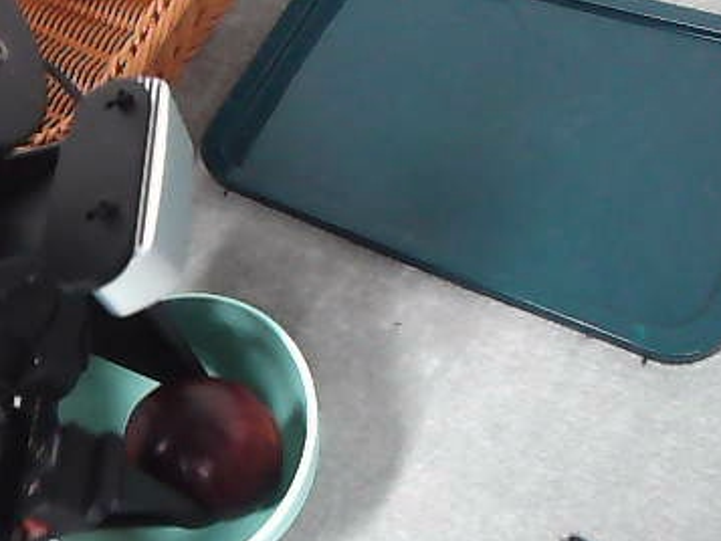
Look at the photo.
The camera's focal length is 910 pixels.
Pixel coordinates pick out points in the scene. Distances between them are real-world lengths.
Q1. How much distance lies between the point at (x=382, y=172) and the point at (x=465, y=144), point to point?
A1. As the crow flies, the point at (x=382, y=172) to the point at (x=465, y=144) is 4.0 cm.

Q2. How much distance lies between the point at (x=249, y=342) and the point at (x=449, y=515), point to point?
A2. As the crow flies, the point at (x=249, y=342) to the point at (x=449, y=515) is 10.6 cm.

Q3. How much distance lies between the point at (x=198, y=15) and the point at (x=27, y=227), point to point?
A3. As the crow flies, the point at (x=198, y=15) to the point at (x=27, y=227) is 25.9 cm.

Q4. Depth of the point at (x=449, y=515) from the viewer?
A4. Seen from the camera, the point at (x=449, y=515) lies at a depth of 36.0 cm.

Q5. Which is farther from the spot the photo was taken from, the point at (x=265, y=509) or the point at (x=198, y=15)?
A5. Of the point at (x=265, y=509) and the point at (x=198, y=15), the one sitting further away is the point at (x=198, y=15).

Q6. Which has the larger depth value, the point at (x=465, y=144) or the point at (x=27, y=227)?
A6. When the point at (x=465, y=144) and the point at (x=27, y=227) are compared by camera distance, the farther is the point at (x=465, y=144).

